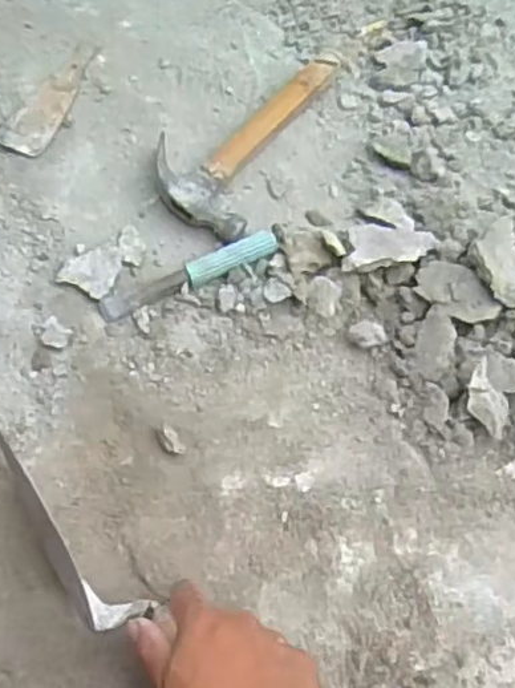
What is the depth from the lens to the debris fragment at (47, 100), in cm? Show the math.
Edge pixels: (91, 44), (13, 152)
True span across the view ~ 12.3 cm
Span in pixels = sqrt((91 - 13)**2 + (152 - 44)**2) = 133 px
Focal length ~ 760 px
Distance = focal length * true span / span in pixels = 760 * 12.3 / 133 = 70.3 cm
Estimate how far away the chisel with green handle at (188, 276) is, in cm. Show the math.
Edge pixels: (100, 314), (277, 238)
True span across the view ~ 15.7 cm
Span in pixels = sqrt((277 - 100)**2 + (314 - 238)**2) = 193 px
Distance = focal length * true span / span in pixels = 760 * 15.7 / 193 = 61.8 cm
